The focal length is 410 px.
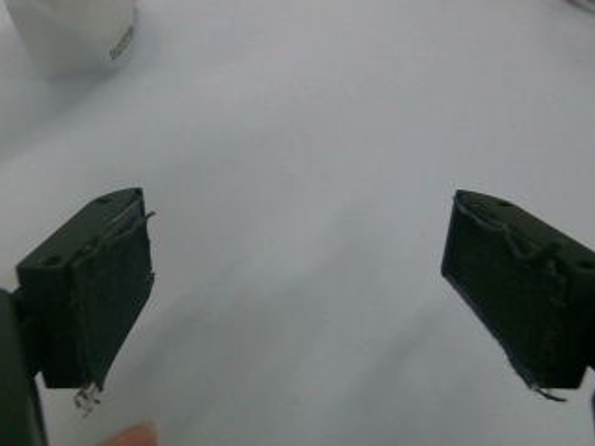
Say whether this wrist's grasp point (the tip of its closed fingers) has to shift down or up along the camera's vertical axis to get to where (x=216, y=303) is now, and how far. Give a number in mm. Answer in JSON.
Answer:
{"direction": "down", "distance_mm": 30}

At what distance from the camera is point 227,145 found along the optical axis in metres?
0.162

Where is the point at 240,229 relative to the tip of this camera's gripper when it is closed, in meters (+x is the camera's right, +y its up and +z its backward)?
(-0.018, -0.007, -0.035)

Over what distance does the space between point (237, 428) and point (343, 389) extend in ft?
0.107

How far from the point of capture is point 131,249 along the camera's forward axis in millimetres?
87

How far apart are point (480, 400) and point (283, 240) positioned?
0.079 m

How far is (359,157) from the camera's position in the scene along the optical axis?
16.9 centimetres

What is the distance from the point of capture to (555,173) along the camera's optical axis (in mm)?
182

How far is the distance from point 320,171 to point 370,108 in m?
0.047

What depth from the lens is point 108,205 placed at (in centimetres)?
8.7

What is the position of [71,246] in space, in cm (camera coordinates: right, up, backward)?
(-4.1, -0.4, -7.1)

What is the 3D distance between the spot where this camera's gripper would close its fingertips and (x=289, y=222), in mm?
40

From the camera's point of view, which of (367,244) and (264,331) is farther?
(367,244)

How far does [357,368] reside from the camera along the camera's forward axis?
12.4 cm

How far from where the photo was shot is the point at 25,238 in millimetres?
128

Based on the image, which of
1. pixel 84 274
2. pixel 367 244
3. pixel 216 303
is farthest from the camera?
pixel 367 244

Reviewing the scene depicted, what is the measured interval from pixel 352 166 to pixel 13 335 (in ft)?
0.435

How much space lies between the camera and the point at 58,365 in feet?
0.228

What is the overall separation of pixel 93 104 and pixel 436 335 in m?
0.159

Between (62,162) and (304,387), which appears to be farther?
(62,162)

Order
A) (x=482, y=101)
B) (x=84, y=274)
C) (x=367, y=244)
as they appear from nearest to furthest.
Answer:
(x=84, y=274), (x=367, y=244), (x=482, y=101)

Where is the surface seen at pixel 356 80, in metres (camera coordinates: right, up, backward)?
(0.028, 0.068, -0.195)

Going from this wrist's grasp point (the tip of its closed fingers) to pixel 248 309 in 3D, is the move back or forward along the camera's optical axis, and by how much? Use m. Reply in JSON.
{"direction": "forward", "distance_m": 0.020}

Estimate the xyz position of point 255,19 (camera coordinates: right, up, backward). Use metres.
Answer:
(-0.022, 0.107, -0.210)

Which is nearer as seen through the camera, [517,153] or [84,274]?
[84,274]

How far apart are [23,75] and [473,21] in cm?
23.8

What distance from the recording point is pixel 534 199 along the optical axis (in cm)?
17.2
